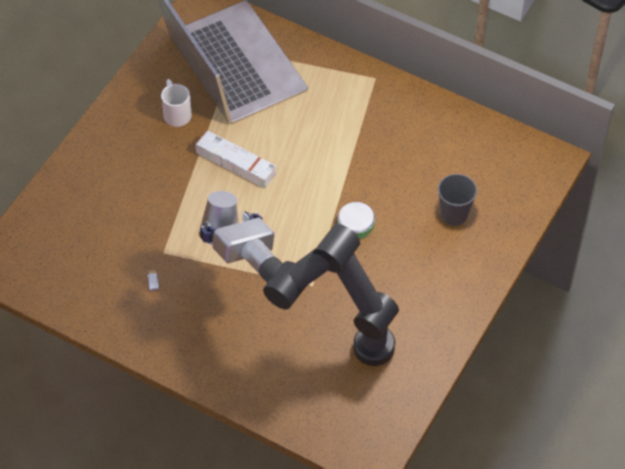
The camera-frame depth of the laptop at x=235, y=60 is 4.4 meters.
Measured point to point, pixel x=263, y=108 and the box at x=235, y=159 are 0.2 meters apart.
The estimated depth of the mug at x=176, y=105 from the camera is 4.4 meters.
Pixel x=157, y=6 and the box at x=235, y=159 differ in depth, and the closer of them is the box at x=235, y=159.
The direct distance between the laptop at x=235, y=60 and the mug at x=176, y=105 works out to 0.2 meters.
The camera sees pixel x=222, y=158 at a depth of 4.2 meters.
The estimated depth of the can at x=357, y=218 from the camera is 4.1 meters.
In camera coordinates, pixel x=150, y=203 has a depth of 4.2 meters.
